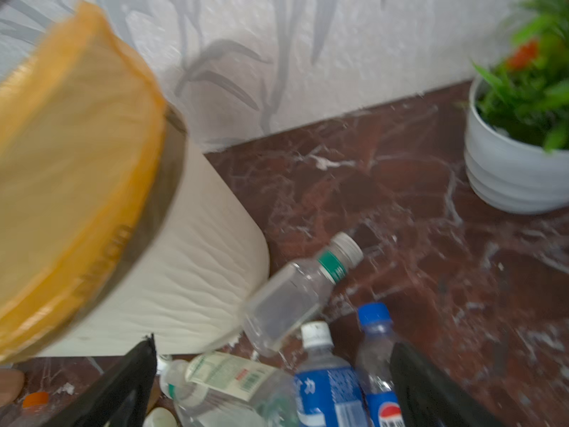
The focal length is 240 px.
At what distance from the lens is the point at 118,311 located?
0.167 meters

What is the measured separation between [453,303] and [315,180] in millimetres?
236

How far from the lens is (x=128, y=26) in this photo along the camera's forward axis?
0.382m

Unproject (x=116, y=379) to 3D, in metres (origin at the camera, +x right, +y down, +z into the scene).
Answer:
(-0.051, 0.047, 0.069)

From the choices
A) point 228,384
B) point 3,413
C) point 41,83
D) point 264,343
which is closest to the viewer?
point 41,83

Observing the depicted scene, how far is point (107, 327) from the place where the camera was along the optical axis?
171 millimetres

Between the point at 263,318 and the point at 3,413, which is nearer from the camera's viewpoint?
the point at 263,318

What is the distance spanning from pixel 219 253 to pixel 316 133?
0.309 meters

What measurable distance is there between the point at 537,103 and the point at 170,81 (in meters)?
0.517

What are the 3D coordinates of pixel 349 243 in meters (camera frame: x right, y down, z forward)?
(0.077, 0.035, 0.296)

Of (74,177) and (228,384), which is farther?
(228,384)

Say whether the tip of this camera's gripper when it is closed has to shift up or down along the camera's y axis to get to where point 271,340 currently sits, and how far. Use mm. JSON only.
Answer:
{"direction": "down", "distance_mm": 78}

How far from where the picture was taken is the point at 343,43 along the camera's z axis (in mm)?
385

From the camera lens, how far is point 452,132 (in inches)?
14.03

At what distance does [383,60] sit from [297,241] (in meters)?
0.307

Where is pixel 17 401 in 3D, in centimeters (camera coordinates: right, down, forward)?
(-51.1, 33.6, 42.1)

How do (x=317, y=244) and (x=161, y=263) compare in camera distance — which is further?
(x=317, y=244)

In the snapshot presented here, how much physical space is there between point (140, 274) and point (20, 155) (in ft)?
0.310

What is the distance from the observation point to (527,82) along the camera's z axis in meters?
0.191

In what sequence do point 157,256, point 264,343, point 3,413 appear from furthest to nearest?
point 3,413
point 264,343
point 157,256

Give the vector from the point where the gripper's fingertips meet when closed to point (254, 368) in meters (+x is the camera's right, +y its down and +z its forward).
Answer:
(-0.022, 0.086, 0.131)

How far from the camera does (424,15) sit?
13.76 inches

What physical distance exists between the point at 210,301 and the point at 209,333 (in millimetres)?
58

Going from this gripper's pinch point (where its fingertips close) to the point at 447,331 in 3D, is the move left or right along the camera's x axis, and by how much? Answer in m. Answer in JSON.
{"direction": "right", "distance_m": 0.173}

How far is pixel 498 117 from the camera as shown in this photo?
218 mm

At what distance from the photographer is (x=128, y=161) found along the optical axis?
14.5cm

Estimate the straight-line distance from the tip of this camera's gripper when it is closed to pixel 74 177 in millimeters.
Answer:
127
